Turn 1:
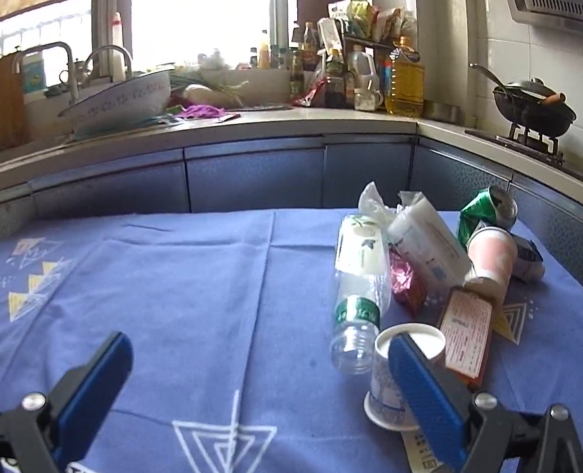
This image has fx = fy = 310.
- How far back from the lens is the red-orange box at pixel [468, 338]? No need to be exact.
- 247 millimeters
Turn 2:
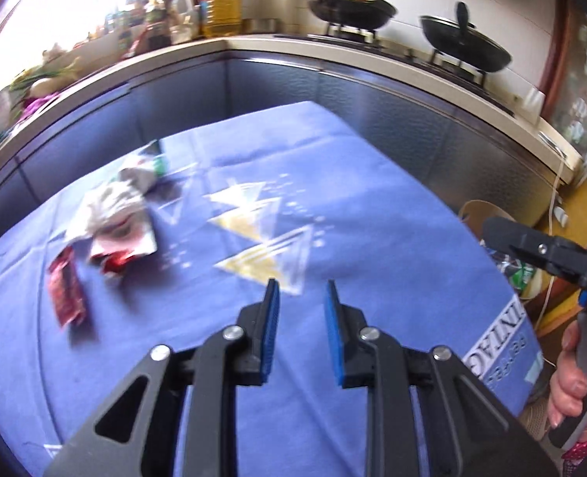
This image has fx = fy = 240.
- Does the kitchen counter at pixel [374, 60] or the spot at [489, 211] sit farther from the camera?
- The kitchen counter at pixel [374, 60]
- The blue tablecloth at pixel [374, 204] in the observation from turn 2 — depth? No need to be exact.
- 252 millimeters
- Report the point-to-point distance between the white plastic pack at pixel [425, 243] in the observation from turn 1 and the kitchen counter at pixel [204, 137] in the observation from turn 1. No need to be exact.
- 556 millimeters
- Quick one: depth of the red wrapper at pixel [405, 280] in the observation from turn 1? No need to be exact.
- 308 millimeters
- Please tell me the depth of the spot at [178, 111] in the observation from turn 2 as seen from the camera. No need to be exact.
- 649 millimeters
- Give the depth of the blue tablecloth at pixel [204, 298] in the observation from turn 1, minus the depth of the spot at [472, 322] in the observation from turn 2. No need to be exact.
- 143 millimeters
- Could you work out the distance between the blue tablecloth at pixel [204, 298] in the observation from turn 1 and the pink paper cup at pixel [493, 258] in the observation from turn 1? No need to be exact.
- 330 millimeters
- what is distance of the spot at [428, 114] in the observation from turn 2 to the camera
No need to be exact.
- 468 millimeters
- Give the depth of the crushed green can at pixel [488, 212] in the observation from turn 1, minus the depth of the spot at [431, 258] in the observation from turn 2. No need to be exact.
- 128 millimeters
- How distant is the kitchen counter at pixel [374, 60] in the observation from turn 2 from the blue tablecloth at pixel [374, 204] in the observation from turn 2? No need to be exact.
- 447 millimeters
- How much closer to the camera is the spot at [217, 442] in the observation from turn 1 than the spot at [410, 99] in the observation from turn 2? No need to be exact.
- 281 millimeters
